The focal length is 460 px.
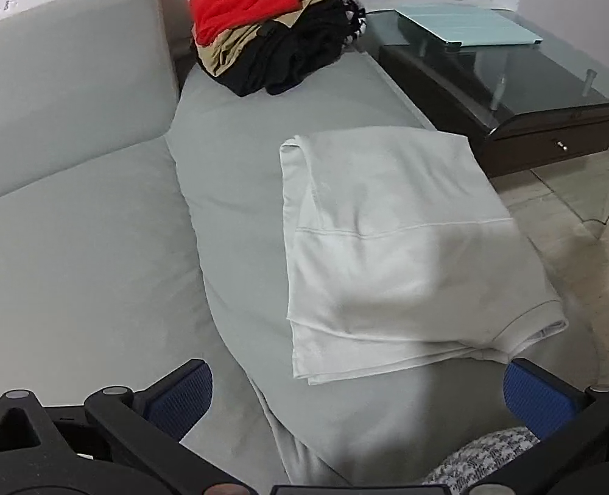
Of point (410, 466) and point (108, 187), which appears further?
point (108, 187)

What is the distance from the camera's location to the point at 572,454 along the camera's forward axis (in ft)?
0.200

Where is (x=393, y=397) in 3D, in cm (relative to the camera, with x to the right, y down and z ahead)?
(6.2, 10.7, 30.4)

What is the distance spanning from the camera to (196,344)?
0.395 metres

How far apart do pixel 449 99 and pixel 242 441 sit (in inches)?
21.28

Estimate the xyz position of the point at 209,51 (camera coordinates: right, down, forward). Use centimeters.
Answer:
(-12.9, -25.5, 54.4)

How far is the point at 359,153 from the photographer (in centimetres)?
43.1

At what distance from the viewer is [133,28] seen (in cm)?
56.5

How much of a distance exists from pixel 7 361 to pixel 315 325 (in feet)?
1.072

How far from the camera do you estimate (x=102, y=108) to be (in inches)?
23.48

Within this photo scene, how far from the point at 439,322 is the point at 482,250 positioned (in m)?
0.076

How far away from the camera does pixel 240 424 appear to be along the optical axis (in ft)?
1.111

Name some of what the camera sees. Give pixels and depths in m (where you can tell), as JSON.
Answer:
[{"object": "glass table", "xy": [561, 94]}, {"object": "white garment", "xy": [402, 246], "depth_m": 0.354}]

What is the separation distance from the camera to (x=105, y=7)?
535mm

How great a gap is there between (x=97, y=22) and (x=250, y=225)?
15.89 inches

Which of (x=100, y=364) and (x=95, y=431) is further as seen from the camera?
(x=100, y=364)

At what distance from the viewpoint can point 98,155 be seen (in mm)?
619

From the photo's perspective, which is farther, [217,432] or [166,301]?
[166,301]
